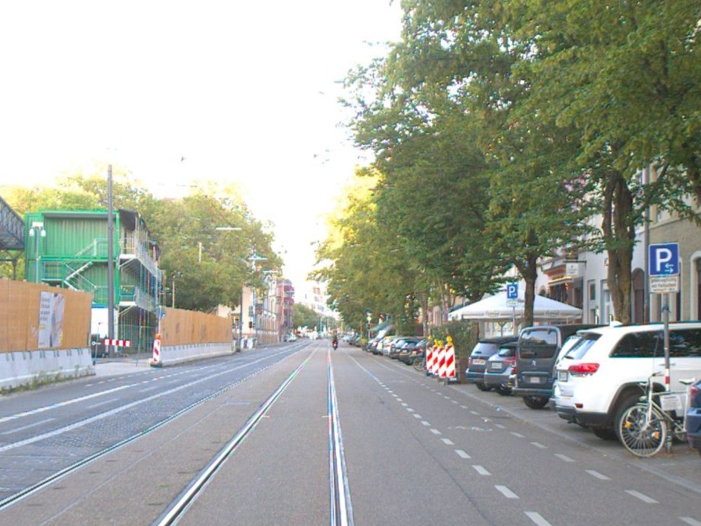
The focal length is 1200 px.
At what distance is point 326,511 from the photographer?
34.0 feet

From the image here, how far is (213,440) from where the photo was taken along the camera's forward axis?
57.6 feet

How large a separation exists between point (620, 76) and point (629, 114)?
2.32 ft

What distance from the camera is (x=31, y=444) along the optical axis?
16.9m

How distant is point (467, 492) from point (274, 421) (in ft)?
32.9

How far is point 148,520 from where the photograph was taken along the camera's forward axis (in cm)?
992

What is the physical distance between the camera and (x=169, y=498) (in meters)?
11.1

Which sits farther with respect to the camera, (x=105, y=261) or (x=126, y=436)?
(x=105, y=261)

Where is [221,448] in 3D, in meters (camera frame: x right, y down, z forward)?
(-1.76, 2.41, 16.27)

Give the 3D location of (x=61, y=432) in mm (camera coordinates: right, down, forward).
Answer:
(-4660, 2609, 19249)

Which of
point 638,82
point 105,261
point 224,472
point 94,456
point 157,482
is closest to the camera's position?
point 157,482

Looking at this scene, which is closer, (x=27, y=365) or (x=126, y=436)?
(x=126, y=436)

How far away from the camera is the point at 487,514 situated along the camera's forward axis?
408 inches

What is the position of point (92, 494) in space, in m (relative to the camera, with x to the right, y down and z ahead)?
(-2.48, 2.12, 11.47)

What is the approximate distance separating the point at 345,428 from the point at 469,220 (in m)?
25.6

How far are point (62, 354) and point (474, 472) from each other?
29.6m

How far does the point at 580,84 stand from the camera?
719 inches

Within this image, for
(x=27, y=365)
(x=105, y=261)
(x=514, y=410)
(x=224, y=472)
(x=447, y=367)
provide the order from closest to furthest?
(x=224, y=472) → (x=514, y=410) → (x=27, y=365) → (x=447, y=367) → (x=105, y=261)

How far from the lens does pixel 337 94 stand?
3587 centimetres

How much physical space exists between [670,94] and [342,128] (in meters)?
17.0

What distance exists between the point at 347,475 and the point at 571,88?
7805 millimetres

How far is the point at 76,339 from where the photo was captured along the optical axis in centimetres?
4354
